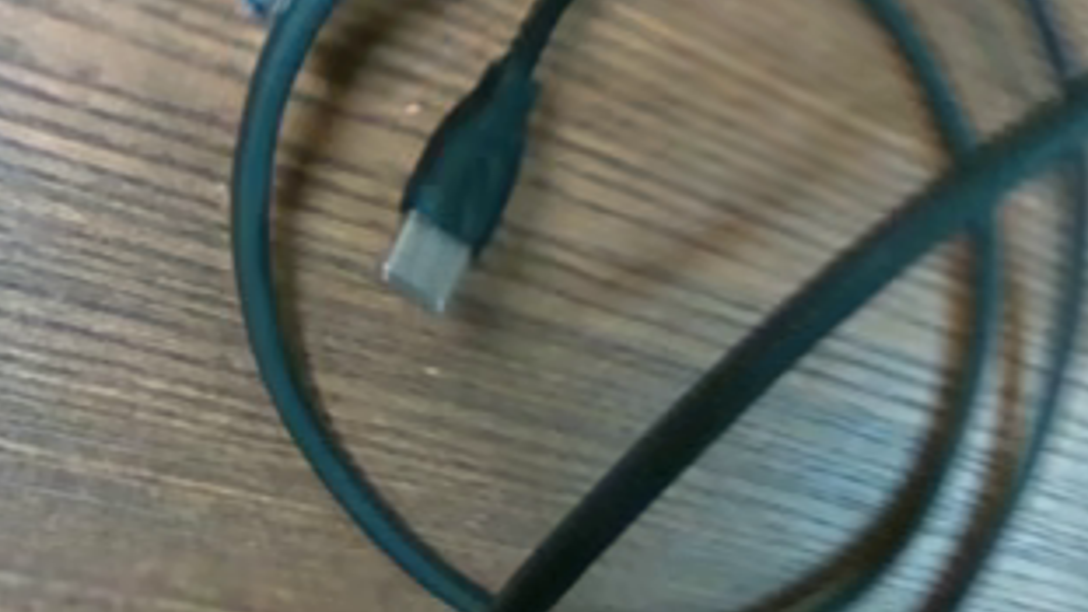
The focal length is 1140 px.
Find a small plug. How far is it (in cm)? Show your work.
Position in the image: (470, 162)
Opposite edges: (407, 294), (518, 72)
Apparent size = sqrt((518 - 407)**2 + (294 - 72)**2) = 248 px
Actual size ~ 2.9 cm
Distance from the camera = focal length * actual size / apparent size = 1140 * 2.9 / 248 = 13.3 cm
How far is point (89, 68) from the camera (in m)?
0.122
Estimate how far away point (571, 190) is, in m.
0.146
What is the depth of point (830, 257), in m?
0.162
